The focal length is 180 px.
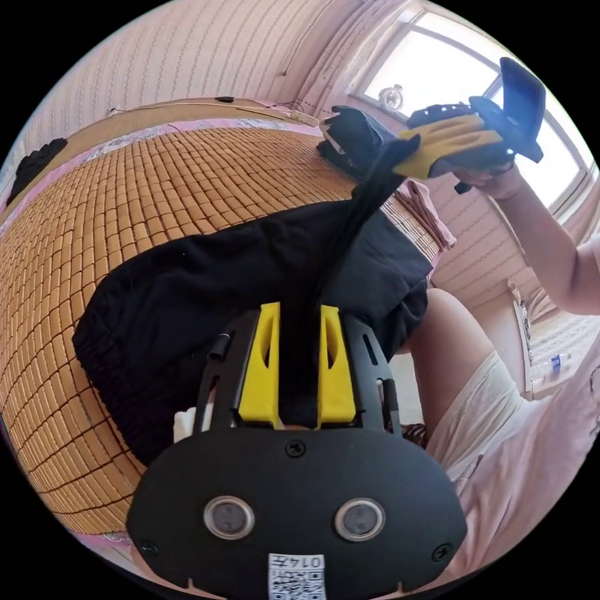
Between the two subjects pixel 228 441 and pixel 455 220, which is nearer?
pixel 228 441

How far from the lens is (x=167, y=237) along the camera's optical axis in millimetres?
271

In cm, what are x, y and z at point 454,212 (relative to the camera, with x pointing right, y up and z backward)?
(146.4, 84.4, -126.7)

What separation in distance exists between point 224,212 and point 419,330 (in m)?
0.559

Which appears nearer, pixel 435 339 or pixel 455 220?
pixel 435 339

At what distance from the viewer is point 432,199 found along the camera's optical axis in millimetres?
1369

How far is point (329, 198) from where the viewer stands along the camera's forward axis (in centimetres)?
50.0

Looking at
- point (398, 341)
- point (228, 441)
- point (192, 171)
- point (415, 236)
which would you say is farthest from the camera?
point (415, 236)

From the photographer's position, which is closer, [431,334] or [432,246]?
[431,334]

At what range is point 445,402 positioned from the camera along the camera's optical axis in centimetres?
27.8

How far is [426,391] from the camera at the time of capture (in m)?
0.348

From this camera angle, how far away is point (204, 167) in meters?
0.394

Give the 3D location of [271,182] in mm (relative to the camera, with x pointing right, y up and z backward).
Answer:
(-79, 321, -446)

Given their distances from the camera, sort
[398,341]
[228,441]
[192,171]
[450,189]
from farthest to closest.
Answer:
[450,189], [192,171], [398,341], [228,441]

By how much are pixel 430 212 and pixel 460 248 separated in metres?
1.151

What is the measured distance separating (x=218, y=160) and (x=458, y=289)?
2.242m

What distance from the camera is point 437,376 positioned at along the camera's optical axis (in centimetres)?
33.0

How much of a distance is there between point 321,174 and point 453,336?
0.659 meters

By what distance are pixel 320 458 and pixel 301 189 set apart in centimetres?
56.4

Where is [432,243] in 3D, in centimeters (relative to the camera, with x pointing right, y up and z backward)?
(59.0, 25.4, -67.6)

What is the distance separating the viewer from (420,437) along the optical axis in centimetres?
27.8

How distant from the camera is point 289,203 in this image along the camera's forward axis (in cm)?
42.1

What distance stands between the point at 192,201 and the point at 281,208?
204 millimetres
